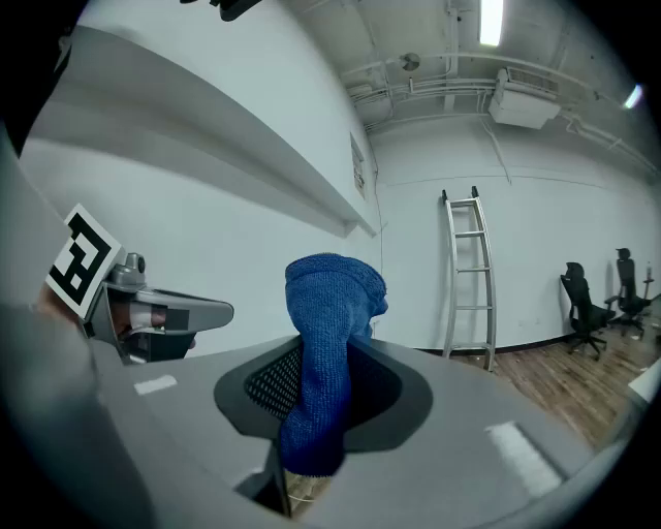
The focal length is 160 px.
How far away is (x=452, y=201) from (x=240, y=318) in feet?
6.50

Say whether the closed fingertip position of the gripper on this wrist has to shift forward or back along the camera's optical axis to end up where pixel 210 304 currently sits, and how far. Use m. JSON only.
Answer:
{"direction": "forward", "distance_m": 0.022}

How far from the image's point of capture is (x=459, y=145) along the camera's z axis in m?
1.35

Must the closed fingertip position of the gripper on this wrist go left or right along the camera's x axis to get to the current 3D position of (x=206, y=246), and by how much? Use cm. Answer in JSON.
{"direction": "left", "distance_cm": 33.3}

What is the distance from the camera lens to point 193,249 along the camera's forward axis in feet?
1.06

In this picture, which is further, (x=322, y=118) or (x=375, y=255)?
(x=375, y=255)

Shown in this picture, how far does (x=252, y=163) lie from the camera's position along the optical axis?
1.600 feet

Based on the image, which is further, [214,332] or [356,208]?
[356,208]

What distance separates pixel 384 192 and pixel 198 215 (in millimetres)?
1942

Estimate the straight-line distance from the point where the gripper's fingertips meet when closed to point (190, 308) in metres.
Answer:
0.12

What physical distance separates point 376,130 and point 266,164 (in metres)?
2.13

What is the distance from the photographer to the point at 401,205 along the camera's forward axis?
173.7 centimetres

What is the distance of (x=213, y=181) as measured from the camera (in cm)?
36.5

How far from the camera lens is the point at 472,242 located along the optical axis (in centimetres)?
137.8

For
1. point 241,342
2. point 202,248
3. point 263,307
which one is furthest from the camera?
point 263,307

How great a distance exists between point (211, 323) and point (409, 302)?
1.94 m

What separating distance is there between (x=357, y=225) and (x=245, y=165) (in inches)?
37.62

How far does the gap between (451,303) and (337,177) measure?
1509mm

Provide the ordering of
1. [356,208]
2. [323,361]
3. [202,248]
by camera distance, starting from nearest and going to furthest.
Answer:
1. [323,361]
2. [202,248]
3. [356,208]

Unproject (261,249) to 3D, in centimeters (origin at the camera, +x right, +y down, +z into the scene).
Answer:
(-25.4, -3.8, 53.9)

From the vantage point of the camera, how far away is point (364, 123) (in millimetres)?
1686

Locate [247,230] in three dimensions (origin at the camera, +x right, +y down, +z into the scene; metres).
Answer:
(-0.284, -0.098, 0.484)

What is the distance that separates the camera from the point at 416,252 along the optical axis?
1.67m

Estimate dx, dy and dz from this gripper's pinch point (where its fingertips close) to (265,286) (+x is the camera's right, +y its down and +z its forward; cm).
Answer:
(-23.5, 4.5, 44.0)

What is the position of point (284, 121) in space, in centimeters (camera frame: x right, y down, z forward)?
(-15.3, -45.0, 39.6)

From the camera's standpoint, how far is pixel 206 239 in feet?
1.17

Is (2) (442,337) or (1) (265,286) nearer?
(1) (265,286)
